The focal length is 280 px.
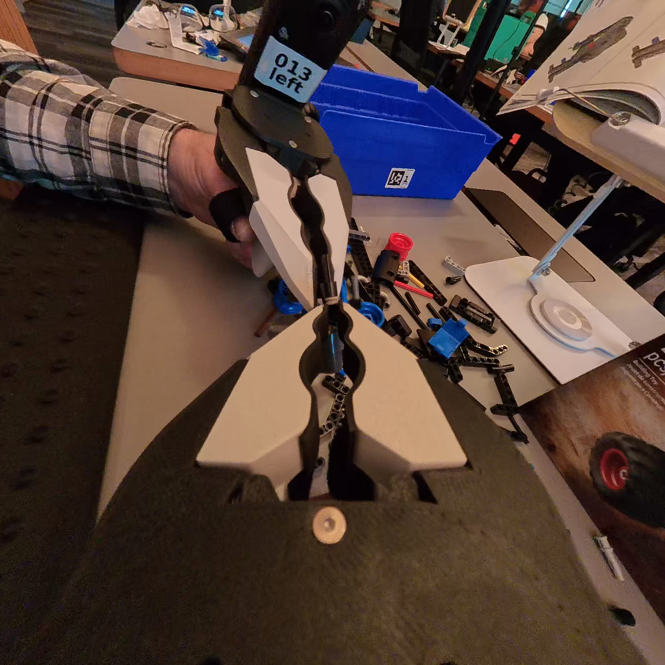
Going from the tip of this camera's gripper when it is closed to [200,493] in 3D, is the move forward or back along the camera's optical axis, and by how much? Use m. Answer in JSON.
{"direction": "back", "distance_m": 0.095}

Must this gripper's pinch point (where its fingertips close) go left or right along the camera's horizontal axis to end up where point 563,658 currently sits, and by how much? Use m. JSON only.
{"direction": "right", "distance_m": 0.030}

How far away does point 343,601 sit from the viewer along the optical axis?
0.041 meters

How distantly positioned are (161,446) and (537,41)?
534.8 centimetres

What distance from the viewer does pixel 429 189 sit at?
0.456 m

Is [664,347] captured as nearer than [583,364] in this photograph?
Yes

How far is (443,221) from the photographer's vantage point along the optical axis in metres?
0.437

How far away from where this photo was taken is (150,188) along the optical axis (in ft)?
0.791

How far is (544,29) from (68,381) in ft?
18.950

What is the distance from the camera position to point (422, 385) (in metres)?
0.084

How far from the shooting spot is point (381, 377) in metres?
0.087

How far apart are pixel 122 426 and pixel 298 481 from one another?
4.69 inches

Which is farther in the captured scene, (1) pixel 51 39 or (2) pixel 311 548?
(1) pixel 51 39

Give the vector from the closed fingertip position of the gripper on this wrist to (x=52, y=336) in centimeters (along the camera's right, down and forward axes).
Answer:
(-18.5, 1.8, 3.1)

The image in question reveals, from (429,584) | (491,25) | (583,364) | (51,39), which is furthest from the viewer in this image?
(51,39)

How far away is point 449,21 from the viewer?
2257mm

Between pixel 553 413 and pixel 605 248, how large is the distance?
206.3 cm

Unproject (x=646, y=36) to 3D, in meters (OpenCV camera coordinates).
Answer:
(0.255, -0.240, 0.227)

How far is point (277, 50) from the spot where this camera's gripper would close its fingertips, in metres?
0.157

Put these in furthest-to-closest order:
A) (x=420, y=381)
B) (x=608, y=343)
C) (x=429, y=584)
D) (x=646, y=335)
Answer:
1. (x=646, y=335)
2. (x=608, y=343)
3. (x=420, y=381)
4. (x=429, y=584)

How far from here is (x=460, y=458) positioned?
6.5cm

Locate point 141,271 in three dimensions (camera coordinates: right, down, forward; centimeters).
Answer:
(-17.4, -5.6, 25.4)

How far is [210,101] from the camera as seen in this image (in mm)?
503

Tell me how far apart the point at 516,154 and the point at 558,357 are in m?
2.473

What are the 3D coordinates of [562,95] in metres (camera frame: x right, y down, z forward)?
(0.215, -0.220, 0.260)

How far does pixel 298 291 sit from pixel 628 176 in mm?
299

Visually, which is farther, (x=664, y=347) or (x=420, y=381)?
(x=664, y=347)
